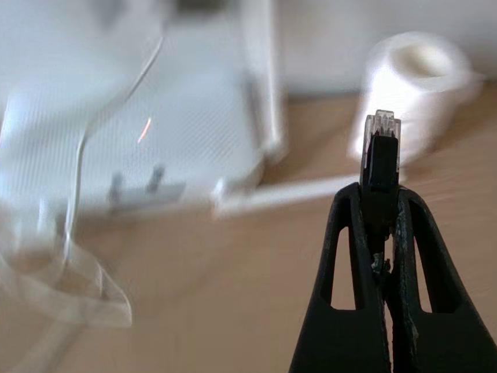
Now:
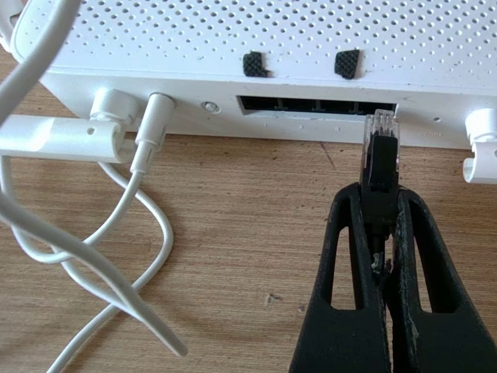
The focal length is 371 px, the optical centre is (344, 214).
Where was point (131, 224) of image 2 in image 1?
[100, 293]
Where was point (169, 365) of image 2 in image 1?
[134, 345]
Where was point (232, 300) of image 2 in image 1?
[158, 312]
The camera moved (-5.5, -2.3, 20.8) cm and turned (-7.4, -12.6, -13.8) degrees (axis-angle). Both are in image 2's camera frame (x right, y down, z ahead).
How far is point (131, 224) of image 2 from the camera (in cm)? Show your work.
Match in image 1: (100, 293)
Lens distortion: small
With the camera's turn undone = (100, 293) rotated by (7.4, 12.6, 13.8) degrees = (200, 194)
Parallax in x = 200 - 131 = 69 px
Pixels from centre = 200 - 344 = -144 px
Depth = (focal length * move right - pixels from centre * move ahead) / parallax = (371 * (-5.5) - (-144) * 20.8) / 69 = (-2040.5 - (-2995.2)) / 69 = 954.7 / 69 = 13.8 cm
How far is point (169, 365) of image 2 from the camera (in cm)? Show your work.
Match in image 1: (134, 345)
Lens distortion: small
With the camera's turn undone = (134, 345) rotated by (7.4, 12.6, 13.8) degrees = (219, 246)
Parallax in y = 246 - 365 = -119 px
Pixels from centre = 246 - 214 = 32 px
Depth = (focal length * move down - pixels from centre * move ahead) / parallax = (371 * (-2.3) - 32 * 20.8) / (-119) = (-853.3 - 665.6) / (-119) = -1518.9 / (-119) = 12.8 cm
